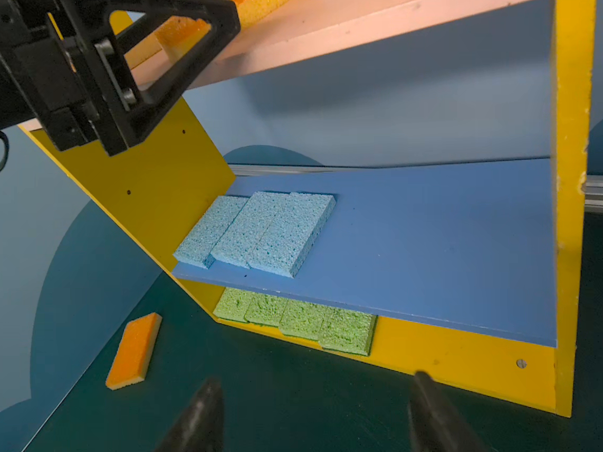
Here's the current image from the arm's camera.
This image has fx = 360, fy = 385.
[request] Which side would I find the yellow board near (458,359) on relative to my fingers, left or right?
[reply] Right, as far as I can tell.
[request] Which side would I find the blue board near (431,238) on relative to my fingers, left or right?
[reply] Right, as far as I can tell.
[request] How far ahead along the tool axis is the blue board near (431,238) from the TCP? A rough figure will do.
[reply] It's 10 in.
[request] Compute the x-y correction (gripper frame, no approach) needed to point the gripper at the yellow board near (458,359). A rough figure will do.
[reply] Move 7 in right and 11 in down.
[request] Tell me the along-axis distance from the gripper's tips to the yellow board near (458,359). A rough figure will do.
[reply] I'd say 9 in.
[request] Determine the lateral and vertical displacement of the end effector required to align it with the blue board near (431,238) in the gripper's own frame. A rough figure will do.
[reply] Go 5 in right and 5 in down.
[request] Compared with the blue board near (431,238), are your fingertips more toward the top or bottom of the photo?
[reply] The fingertips are nearer the bottom of the photo than the blue board near (431,238).
